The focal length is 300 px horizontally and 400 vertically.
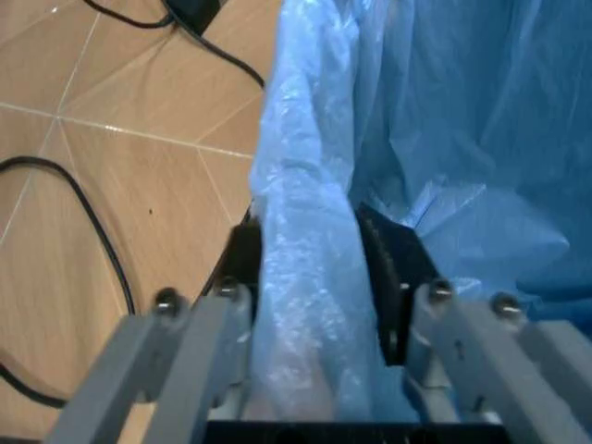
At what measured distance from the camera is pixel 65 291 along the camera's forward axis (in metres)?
0.328

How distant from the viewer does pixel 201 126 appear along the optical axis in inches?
14.86

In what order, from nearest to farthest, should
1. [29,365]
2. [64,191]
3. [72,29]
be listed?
[29,365] → [64,191] → [72,29]

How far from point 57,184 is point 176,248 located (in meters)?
0.169

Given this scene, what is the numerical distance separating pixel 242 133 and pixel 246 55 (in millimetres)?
93

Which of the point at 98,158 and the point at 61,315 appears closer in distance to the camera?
the point at 61,315

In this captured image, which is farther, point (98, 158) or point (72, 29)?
point (72, 29)

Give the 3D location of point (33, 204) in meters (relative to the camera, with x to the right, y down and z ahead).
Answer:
(-0.315, -0.020, 0.357)

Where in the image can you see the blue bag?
(314, 278)

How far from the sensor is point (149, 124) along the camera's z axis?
381 millimetres

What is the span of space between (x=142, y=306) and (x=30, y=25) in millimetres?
376

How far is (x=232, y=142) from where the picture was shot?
1.213 ft

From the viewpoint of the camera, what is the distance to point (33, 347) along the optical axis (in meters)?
0.314

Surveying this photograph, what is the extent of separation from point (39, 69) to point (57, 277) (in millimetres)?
237

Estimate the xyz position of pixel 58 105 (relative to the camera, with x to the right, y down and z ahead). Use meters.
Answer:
(-0.315, -0.120, 0.393)

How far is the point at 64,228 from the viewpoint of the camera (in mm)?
347

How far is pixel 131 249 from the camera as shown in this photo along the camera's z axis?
0.338 m

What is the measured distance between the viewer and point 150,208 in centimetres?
35.0
